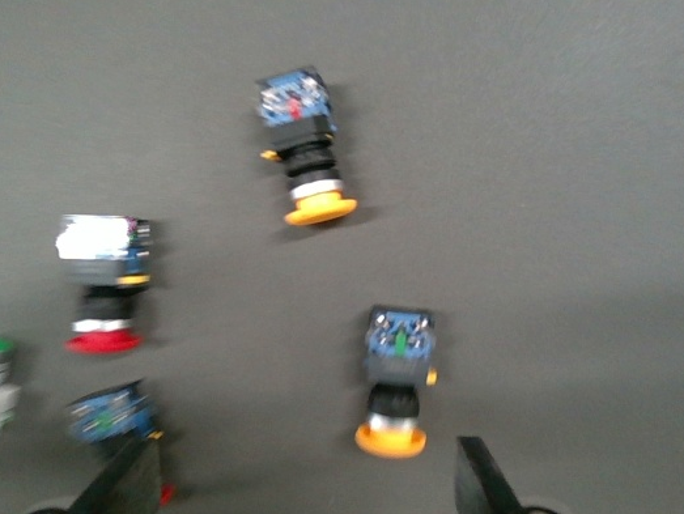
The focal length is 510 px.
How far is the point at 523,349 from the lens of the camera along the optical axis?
298 millimetres

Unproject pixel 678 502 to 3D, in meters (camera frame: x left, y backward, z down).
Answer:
(-0.200, -0.298, 0.147)

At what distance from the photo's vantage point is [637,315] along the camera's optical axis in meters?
0.293

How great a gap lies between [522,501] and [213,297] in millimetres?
225

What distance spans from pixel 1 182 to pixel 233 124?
0.151 metres

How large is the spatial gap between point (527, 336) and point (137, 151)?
25.7 centimetres

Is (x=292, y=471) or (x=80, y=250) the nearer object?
(x=80, y=250)

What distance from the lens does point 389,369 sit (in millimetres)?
277

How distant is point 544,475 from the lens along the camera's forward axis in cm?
30.1

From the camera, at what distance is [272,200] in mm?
301

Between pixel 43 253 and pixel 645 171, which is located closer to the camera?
pixel 645 171

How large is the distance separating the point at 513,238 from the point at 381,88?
0.377 feet

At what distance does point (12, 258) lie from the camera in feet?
1.023

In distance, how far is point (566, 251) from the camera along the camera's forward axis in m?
0.293

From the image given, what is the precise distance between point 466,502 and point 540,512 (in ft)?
0.105

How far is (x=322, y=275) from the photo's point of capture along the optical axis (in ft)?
0.990

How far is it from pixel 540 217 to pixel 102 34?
27.9cm

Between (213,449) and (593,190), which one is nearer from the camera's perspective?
(593,190)

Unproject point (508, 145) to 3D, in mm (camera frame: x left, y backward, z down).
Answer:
(-94, -291, -63)

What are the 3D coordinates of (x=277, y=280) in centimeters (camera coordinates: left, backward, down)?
(3.9, -30.3, 1.4)

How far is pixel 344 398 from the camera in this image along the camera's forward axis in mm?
306
